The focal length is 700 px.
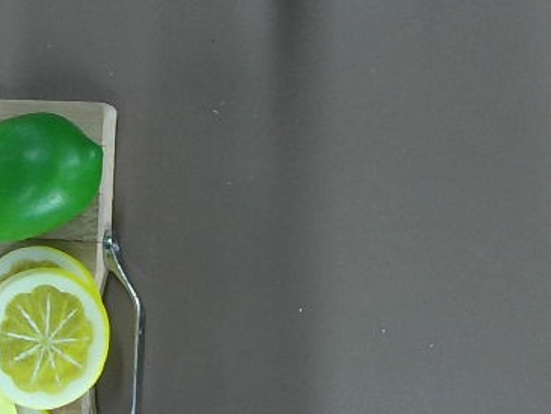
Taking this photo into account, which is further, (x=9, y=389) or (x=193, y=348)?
(x=193, y=348)

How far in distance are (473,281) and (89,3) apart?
226mm

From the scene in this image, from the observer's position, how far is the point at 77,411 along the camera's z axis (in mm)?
325

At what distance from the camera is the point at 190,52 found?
13.03 inches

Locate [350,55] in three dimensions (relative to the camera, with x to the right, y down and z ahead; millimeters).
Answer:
(36, -72, 325)

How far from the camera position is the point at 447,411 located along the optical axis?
0.329 m

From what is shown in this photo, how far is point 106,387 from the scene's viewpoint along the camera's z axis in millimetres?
339

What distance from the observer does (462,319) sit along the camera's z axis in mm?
327

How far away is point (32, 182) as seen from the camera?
0.912ft

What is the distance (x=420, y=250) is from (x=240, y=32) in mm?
133

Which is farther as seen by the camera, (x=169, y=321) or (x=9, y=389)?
(x=169, y=321)

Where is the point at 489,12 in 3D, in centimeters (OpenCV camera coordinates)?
(10.0, -9.0, 32.0)

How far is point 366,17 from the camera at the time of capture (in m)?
0.324

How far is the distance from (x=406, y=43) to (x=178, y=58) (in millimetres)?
109

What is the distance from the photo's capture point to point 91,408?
1.082ft

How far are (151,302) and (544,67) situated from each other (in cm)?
21.4

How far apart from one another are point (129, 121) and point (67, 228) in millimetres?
59

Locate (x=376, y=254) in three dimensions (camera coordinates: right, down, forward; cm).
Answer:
(4.7, 2.2, 32.8)

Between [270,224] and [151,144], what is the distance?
69 millimetres

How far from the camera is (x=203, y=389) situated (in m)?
0.337
